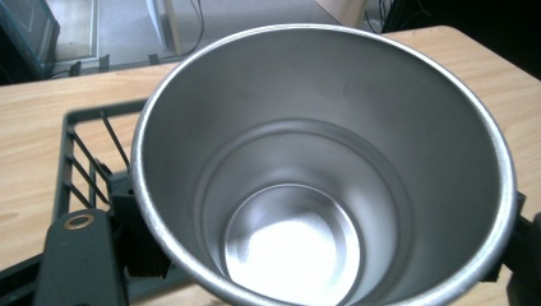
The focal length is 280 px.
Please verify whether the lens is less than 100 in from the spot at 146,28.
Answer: yes
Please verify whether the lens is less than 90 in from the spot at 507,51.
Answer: yes
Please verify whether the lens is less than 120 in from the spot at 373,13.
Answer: yes
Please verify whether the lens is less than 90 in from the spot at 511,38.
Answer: yes
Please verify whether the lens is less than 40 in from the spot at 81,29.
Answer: no
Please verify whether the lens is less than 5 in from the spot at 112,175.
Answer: no
